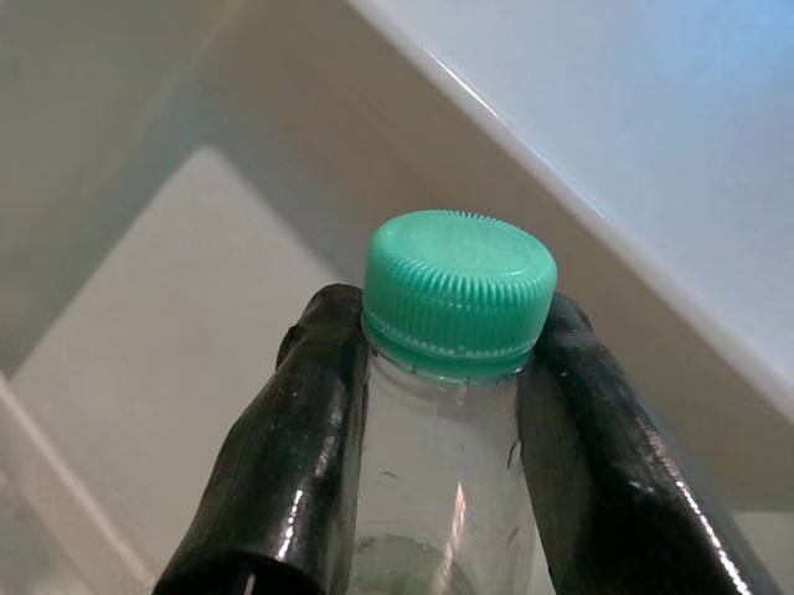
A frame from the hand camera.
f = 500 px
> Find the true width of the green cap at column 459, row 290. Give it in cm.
2.9 centimeters
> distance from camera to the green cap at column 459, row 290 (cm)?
7.0 centimeters
